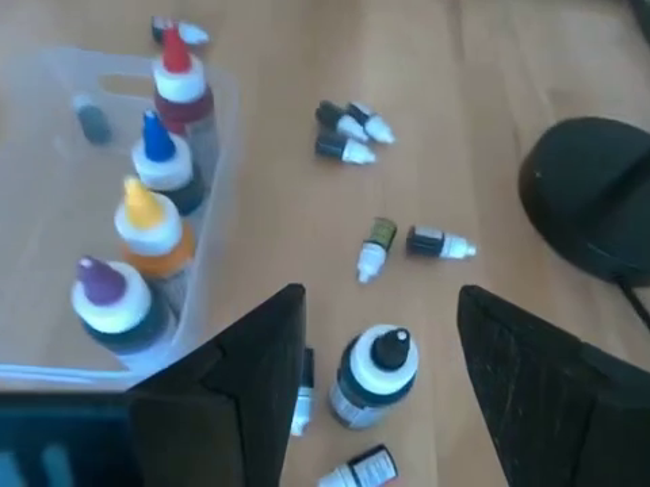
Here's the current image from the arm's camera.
What depth does the camera see the white cap at (458, 248) at? I need it in mm. Answer in JSON.
Answer:
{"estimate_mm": 308}
What depth does the camera see the point at (463, 457) at? I need it in mm. Answer in JSON.
Answer:
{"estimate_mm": 251}
What depth does the camera see the point at (436, 268) at? I need it in mm. Answer in JSON.
Answer:
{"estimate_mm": 314}
